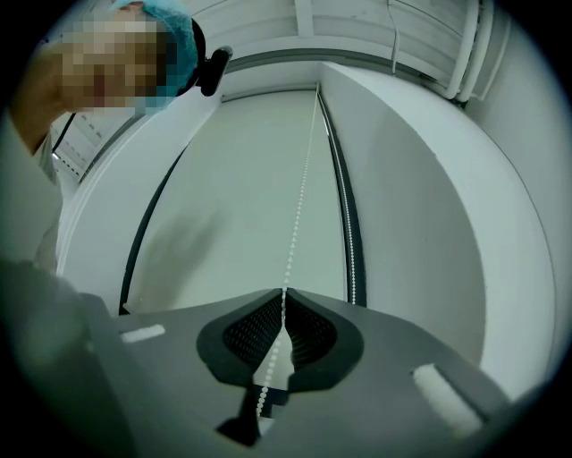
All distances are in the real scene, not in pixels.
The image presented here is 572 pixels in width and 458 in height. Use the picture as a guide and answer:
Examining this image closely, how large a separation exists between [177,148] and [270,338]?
0.841m

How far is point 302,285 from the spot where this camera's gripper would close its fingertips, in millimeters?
172

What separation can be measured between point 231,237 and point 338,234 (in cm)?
25.7

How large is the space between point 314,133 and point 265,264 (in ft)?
1.646

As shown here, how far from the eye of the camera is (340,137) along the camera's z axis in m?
0.421

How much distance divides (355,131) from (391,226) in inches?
10.49

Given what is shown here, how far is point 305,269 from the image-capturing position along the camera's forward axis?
0.273 meters

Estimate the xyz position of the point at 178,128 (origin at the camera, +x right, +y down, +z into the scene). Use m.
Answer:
(-0.558, -0.499, 0.491)

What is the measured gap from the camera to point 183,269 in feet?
0.972

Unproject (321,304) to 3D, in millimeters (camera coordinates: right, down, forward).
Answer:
(22, 50, 76)

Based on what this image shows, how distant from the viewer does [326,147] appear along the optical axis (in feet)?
1.391

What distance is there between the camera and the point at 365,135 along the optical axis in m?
0.229

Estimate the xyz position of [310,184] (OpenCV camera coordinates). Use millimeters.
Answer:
(66, -113, 361)

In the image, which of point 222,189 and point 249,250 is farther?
point 222,189

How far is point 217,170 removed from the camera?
1.414 ft

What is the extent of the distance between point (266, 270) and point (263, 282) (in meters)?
0.026

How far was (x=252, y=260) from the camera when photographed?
0.292 m

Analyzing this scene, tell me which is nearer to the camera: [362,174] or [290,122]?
[362,174]

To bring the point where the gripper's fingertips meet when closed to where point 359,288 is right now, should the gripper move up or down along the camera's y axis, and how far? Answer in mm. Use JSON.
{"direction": "down", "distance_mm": 75}

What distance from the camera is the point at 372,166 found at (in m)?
0.224

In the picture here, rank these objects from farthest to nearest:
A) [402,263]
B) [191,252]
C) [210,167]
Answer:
[210,167] > [191,252] > [402,263]

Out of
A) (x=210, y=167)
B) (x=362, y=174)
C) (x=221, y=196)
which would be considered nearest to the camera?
(x=362, y=174)

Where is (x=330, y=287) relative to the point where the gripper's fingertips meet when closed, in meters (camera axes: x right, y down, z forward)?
(0.095, 0.073, 0.147)

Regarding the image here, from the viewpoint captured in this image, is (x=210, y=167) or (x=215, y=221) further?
(x=210, y=167)

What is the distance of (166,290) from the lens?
0.903 ft

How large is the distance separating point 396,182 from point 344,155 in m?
0.291

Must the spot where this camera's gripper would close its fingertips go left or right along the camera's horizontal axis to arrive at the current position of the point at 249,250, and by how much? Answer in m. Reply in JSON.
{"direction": "left", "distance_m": 0.078}
